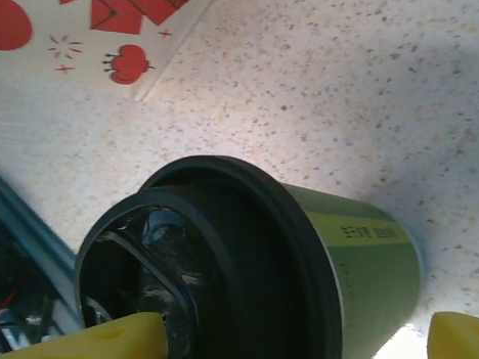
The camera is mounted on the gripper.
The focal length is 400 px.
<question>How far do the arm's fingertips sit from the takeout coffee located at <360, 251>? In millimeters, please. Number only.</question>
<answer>36</answer>
